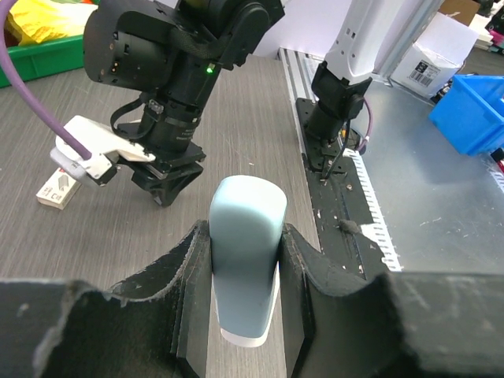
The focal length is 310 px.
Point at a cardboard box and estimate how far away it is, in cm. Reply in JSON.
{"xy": [441, 47], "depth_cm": 73.8}
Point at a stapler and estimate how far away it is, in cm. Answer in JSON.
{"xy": [246, 261], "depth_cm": 12.7}
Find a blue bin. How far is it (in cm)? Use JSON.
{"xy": [472, 111], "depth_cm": 65.8}
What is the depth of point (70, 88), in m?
0.511
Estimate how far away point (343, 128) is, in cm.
64.0
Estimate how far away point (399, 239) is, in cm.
49.8
